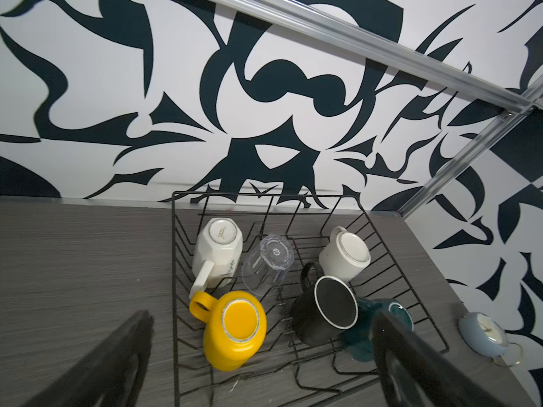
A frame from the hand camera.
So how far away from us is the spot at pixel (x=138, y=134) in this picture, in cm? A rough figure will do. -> 42
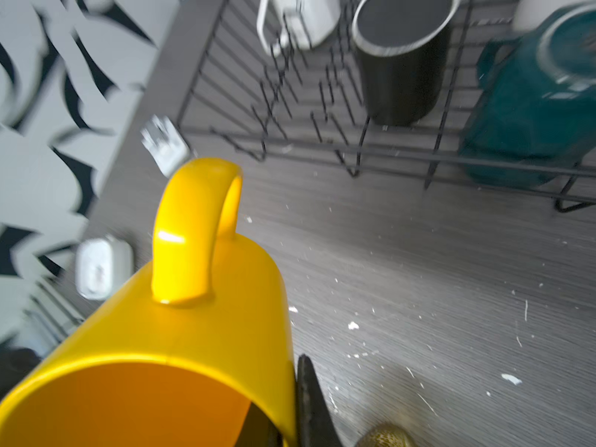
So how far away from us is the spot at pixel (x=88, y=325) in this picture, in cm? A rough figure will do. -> 6
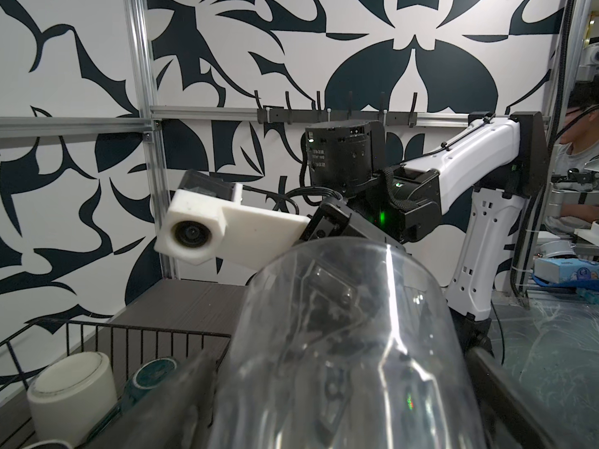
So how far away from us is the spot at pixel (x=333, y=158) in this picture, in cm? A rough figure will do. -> 22
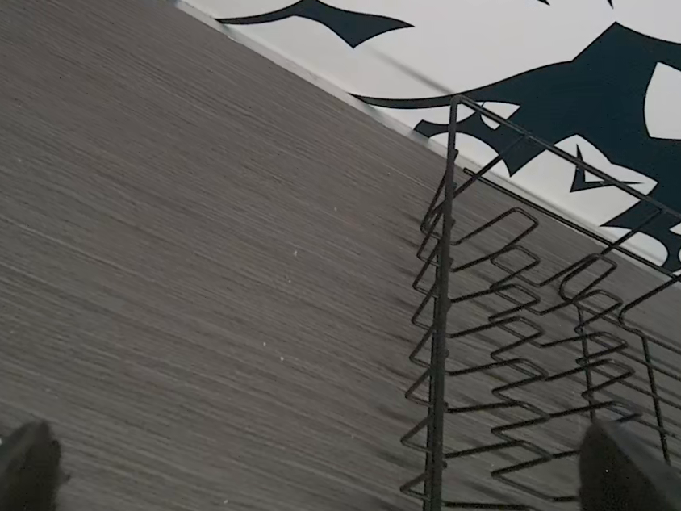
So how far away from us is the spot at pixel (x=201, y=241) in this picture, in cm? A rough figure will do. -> 38
